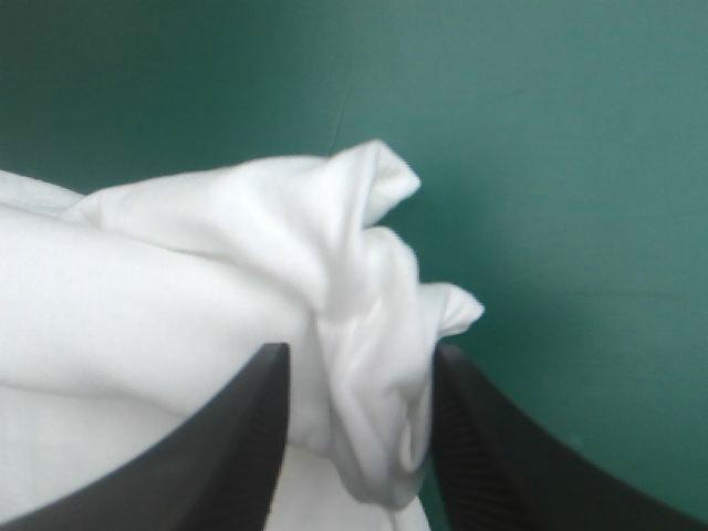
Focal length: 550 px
[request] To line the hand up with the T-shirt at 358,354, how far left or right, and how far up or down in cm?
[reply] right: 0.0 centimeters, then up: 0.7 centimeters
